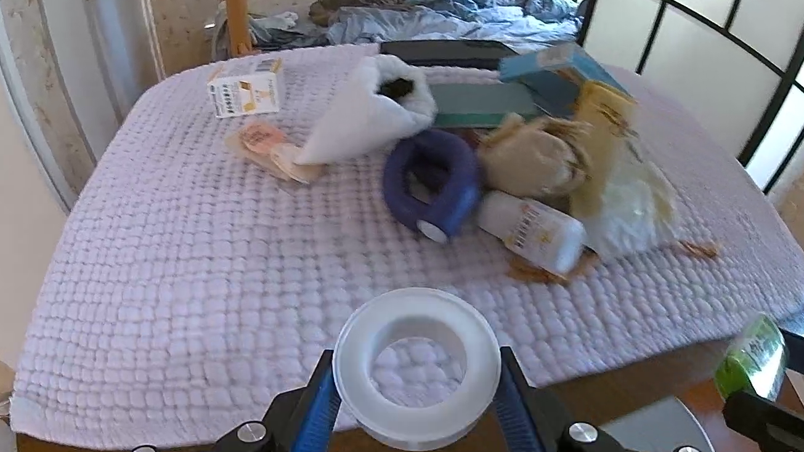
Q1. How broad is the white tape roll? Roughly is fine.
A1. approx. 5 cm

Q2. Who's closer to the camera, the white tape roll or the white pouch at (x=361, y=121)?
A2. the white tape roll

